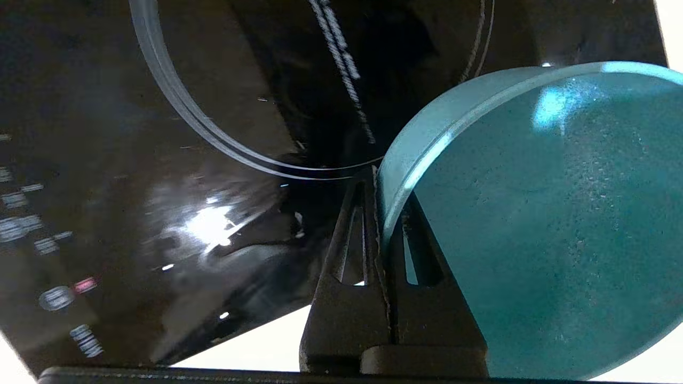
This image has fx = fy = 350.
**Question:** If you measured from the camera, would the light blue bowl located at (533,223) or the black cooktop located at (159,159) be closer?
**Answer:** the light blue bowl

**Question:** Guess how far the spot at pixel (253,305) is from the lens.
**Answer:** roughly 240mm

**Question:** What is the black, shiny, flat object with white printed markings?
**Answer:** It is a cooktop.

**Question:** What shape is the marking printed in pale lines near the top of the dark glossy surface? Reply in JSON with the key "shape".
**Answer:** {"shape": "circle"}

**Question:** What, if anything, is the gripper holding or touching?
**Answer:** The rim of a teal bowl

